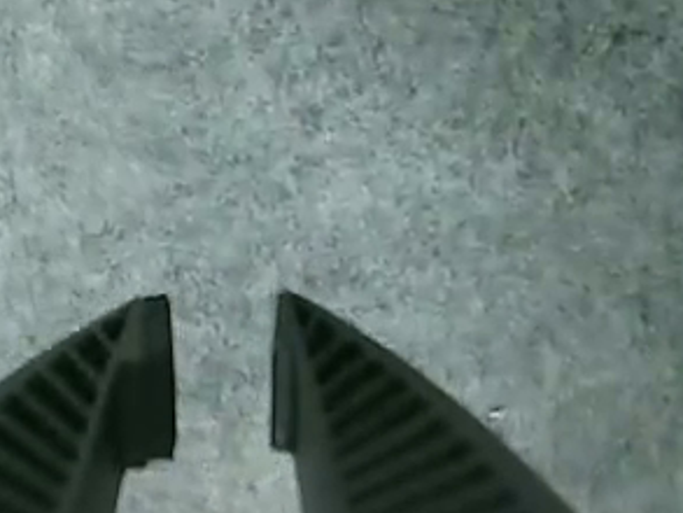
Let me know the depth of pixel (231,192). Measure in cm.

24.5 cm

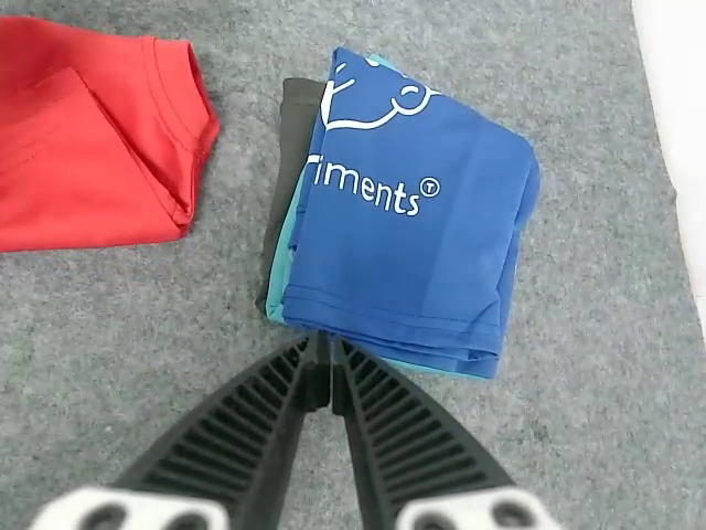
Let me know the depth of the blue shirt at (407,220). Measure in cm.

28.8 cm

